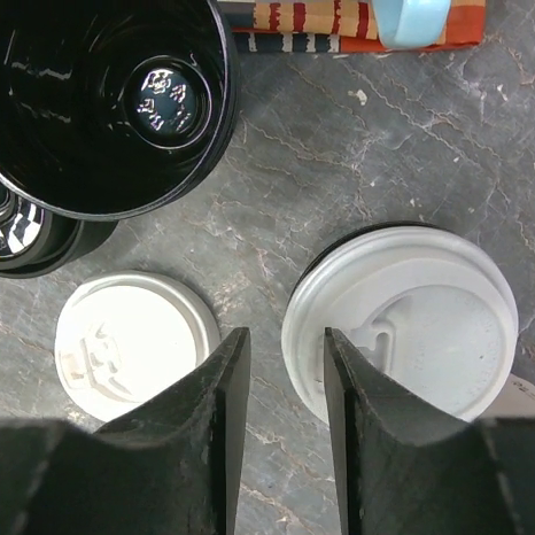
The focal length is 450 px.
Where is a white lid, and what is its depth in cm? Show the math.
Pixel: (136, 332)
Opposite edges: (60, 378), (192, 292)
Span in the image = sqrt((192 - 60)**2 + (378 - 292)**2) = 158 px
True span ~ 8.7 cm
Depth = focal length * true span / span in the image = 450 * 8.7 / 158 = 24.8 cm
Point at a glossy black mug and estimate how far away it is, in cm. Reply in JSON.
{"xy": [94, 103], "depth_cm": 20.3}
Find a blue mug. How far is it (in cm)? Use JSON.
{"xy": [408, 23], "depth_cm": 14.5}
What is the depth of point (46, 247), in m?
0.21
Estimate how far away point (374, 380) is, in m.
0.10
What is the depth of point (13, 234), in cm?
20.5
